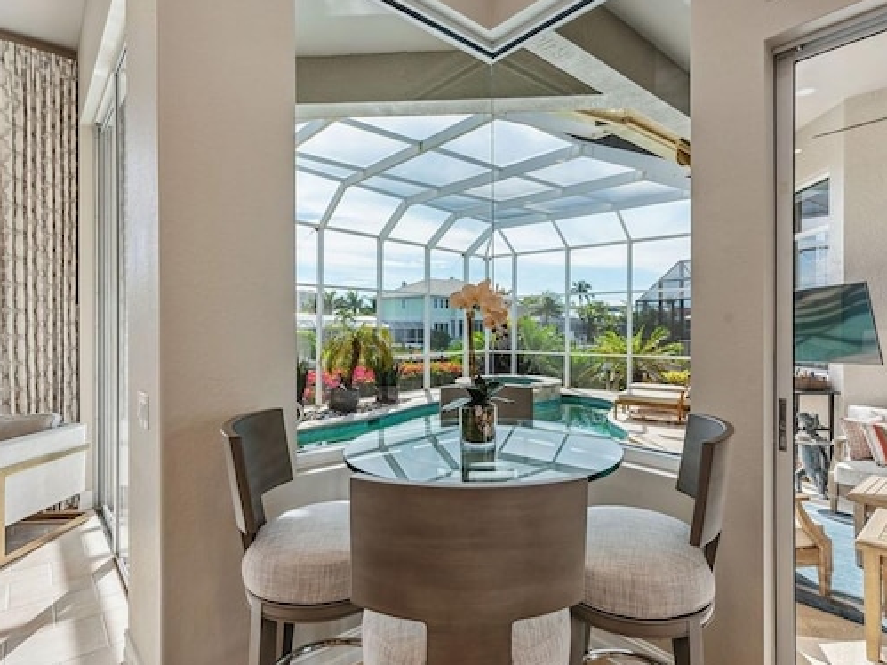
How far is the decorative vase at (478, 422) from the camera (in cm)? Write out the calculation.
Edges: (477, 404), (477, 446)
Physical span ≈ 15.4 cm
Span in pixels = 446 - 404 = 42 px
Focal length ≈ 510 px
Distance from the camera = focal length * physical span / span in pixels = 510 * 15.4 / 42 = 187.0 cm
